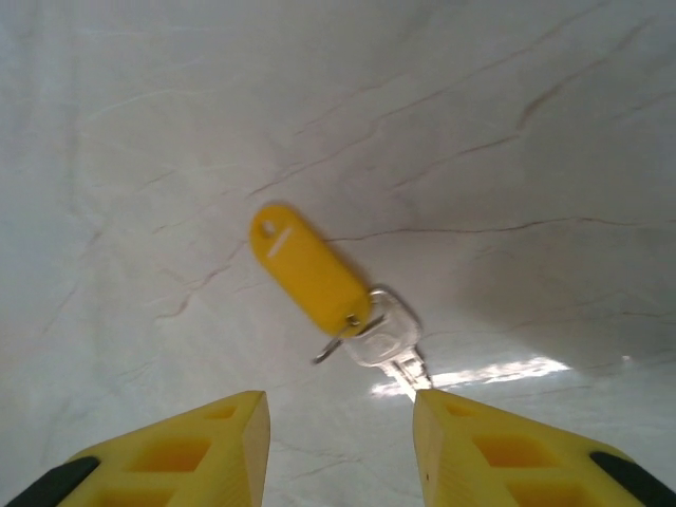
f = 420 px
quick check: the small key located at (387, 336) left or right of the tool tip Answer: right
How far ahead, along the approach direction, is the small key located at (387, 336) from the gripper fingers, in meters? Answer: 0.032 meters
